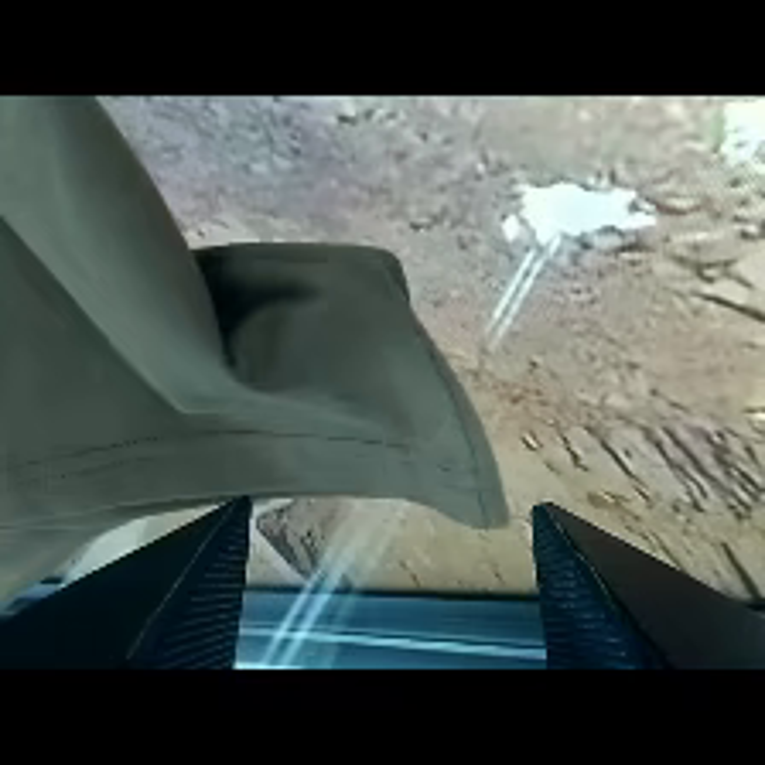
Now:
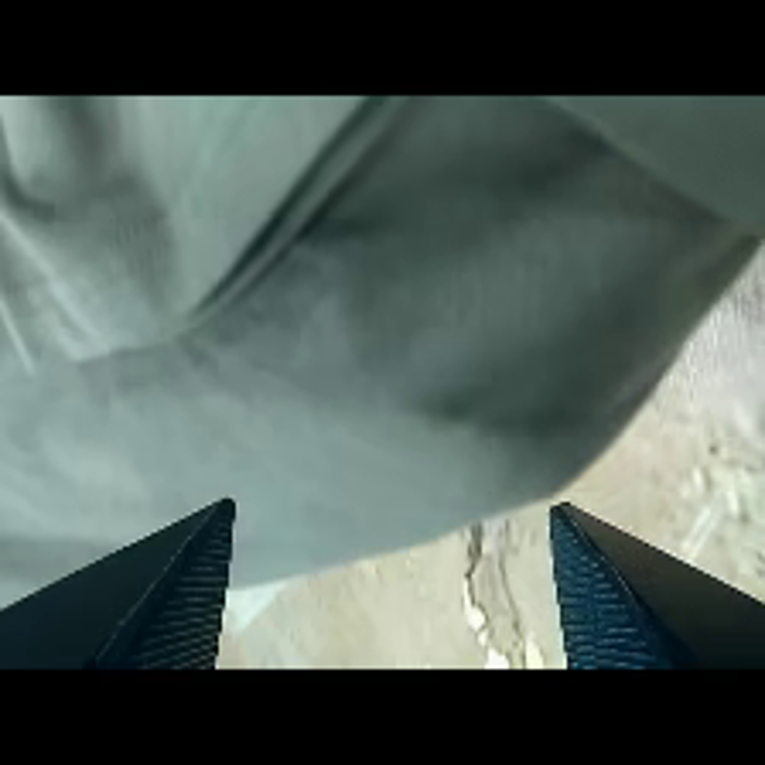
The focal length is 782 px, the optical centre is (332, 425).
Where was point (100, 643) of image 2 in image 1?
on the gripper
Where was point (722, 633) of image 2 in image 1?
on the gripper
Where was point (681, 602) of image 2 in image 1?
on the gripper
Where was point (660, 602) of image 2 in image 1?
on the gripper
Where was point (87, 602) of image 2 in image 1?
on the gripper
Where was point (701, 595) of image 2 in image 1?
on the gripper
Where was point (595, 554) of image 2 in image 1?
on the gripper
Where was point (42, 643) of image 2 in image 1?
on the gripper
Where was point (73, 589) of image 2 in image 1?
on the gripper
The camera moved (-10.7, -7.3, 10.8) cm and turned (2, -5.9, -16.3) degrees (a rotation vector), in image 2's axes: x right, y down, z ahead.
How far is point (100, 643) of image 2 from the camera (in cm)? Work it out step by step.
Match in image 1: it moves with the camera, so can't triangulate
Estimated depth ≈ 11.9 cm
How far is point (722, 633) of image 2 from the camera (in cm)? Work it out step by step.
Match in image 1: it moves with the camera, so can't triangulate
Estimated depth ≈ 11.3 cm
